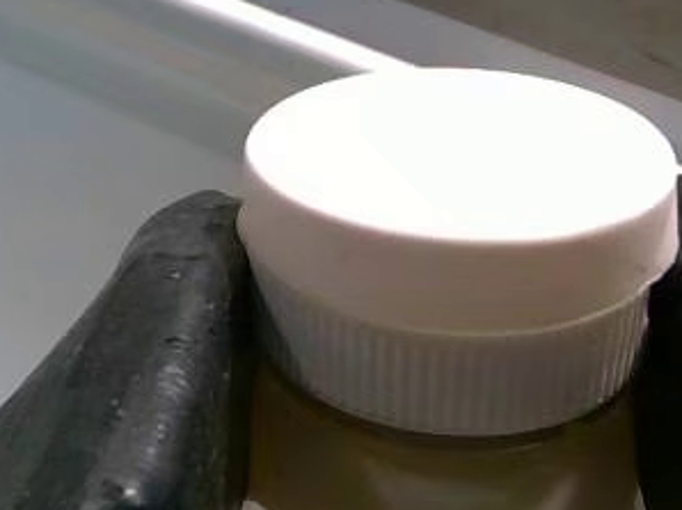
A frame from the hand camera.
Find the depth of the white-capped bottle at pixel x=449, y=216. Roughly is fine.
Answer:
0.07 meters
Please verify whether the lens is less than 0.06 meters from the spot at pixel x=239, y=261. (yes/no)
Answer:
no
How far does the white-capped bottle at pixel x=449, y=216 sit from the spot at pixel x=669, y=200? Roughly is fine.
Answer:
0.02 meters
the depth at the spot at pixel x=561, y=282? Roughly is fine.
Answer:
0.07 meters
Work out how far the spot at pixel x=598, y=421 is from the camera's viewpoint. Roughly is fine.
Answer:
0.08 meters
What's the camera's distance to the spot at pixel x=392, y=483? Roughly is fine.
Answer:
0.08 meters
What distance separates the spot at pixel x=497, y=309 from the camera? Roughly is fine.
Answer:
0.07 meters
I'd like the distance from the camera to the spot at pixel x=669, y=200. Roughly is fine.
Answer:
0.07 meters
